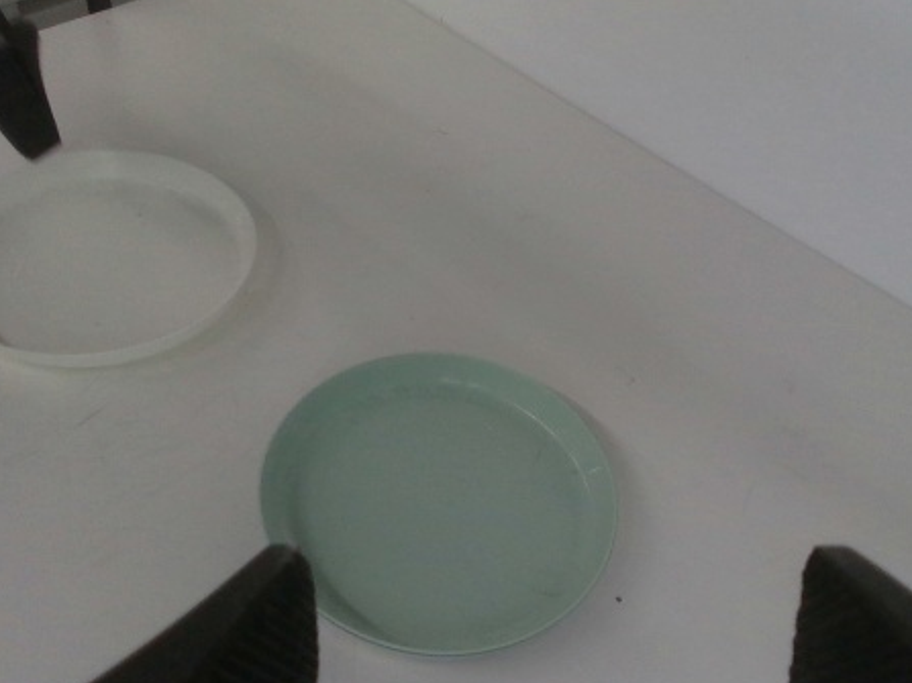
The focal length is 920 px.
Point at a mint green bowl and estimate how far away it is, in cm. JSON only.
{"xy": [437, 500], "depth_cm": 50.1}
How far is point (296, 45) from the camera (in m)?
0.777
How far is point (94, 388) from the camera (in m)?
0.529
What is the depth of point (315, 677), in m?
0.116
